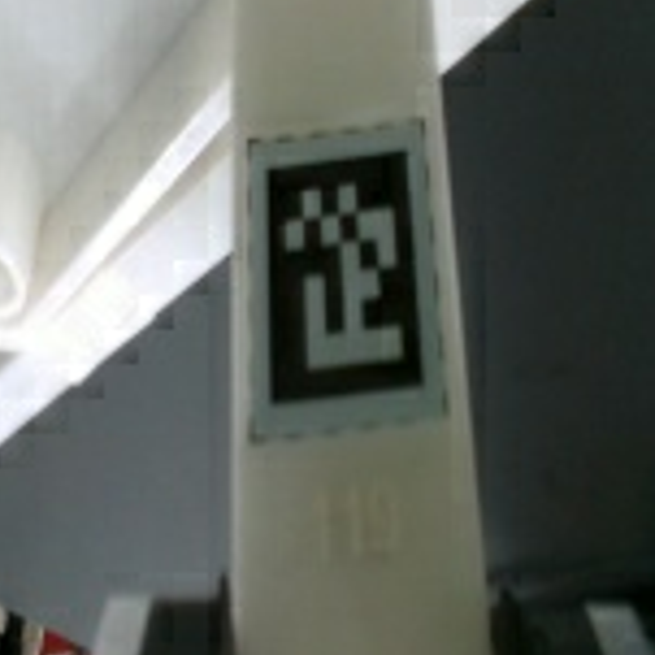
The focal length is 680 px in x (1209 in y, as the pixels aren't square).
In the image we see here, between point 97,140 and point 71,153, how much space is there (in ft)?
0.038

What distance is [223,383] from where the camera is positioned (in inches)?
13.11

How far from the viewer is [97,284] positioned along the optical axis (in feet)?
0.768

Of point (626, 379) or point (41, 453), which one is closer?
point (626, 379)

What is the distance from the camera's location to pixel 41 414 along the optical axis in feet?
1.185

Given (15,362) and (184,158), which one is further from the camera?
(15,362)

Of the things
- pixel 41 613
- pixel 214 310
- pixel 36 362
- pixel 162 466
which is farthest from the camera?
pixel 41 613

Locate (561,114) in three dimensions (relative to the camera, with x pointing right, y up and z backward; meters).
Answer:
(0.076, 0.039, -0.223)

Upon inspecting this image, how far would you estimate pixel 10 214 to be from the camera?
23.0 centimetres

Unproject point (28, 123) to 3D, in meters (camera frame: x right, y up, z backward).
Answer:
(-0.102, 0.039, -0.231)

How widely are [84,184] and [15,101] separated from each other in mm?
26

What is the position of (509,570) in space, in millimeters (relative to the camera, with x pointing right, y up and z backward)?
(115, -86, -437)

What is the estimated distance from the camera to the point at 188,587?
49.4 cm

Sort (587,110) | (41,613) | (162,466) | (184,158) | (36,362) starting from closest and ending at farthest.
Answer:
(184,158), (587,110), (36,362), (162,466), (41,613)

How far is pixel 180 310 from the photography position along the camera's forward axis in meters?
0.300

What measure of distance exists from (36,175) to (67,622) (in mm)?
372

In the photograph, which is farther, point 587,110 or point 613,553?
point 613,553

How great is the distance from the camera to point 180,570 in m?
0.479

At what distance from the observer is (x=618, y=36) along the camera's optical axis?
0.204m

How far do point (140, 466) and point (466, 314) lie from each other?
0.198 metres

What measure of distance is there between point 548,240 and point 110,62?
0.527 ft

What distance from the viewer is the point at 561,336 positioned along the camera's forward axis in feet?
0.957
